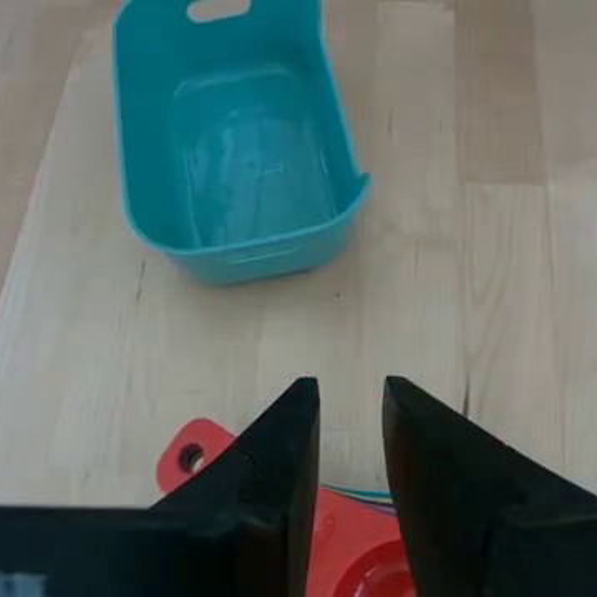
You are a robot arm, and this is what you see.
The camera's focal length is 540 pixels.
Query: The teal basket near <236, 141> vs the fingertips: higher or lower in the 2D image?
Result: Higher
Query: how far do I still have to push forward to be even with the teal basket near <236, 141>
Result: ~221 mm
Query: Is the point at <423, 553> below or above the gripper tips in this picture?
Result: Below
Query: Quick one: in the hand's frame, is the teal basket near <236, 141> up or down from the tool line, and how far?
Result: Up: 38 mm
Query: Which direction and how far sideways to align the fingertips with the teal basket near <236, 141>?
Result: Left: 46 mm
